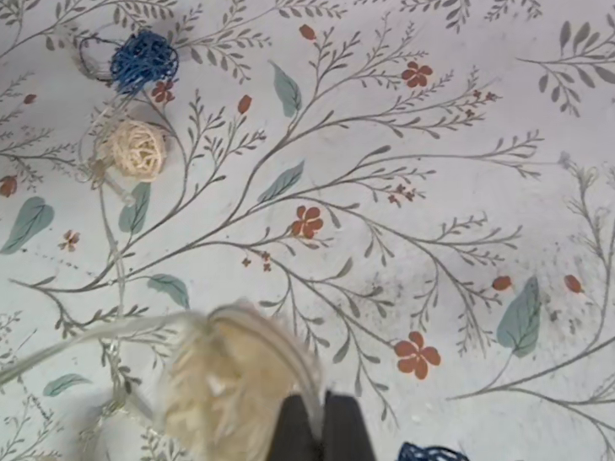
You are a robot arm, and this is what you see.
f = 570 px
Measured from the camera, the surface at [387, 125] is 28.3 cm away.
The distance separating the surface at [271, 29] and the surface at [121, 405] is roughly 19.0 cm.
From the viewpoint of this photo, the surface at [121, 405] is 28.9 cm away.
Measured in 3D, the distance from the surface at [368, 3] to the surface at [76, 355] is 22.4 cm.
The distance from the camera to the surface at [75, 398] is 29.3 cm.
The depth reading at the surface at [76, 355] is 29.6 cm.
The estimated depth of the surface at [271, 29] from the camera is 30.0 cm.
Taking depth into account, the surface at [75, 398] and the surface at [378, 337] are 14.8 cm apart.
